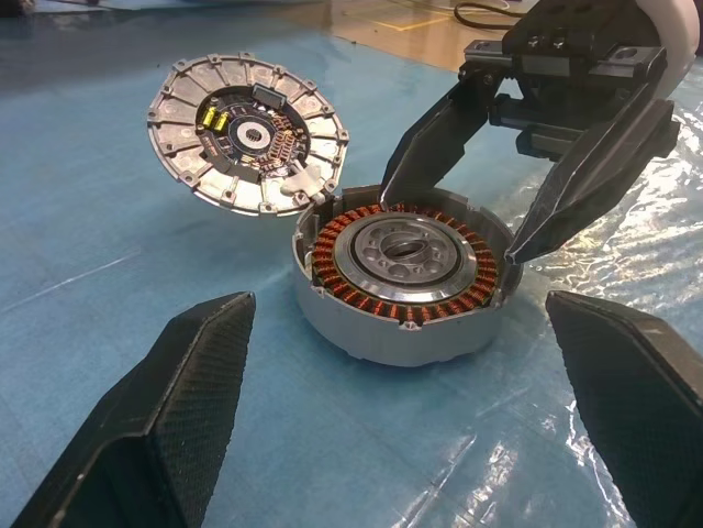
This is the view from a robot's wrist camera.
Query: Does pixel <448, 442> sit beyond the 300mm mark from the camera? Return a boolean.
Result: false
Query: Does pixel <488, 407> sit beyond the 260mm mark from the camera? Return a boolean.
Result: false
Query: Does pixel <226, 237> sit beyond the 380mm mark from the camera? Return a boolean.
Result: false
